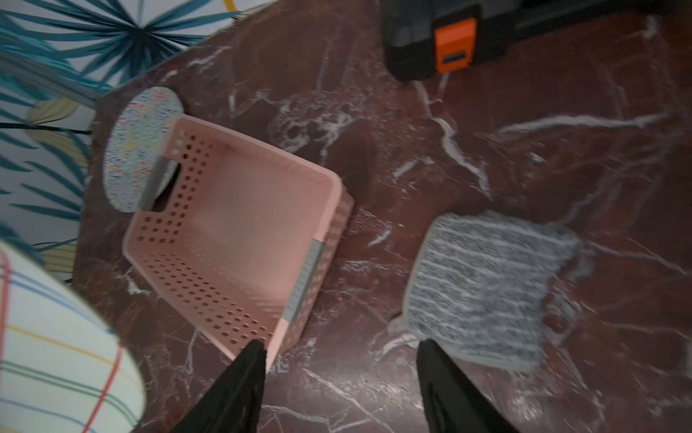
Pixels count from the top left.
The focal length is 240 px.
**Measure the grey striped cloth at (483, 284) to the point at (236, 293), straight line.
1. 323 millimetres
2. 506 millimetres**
1

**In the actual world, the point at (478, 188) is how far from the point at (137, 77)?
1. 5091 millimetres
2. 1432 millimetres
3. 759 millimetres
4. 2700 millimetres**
3

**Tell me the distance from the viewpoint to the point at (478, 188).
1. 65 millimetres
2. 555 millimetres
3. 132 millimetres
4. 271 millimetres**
4

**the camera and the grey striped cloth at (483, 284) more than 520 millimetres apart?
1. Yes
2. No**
2

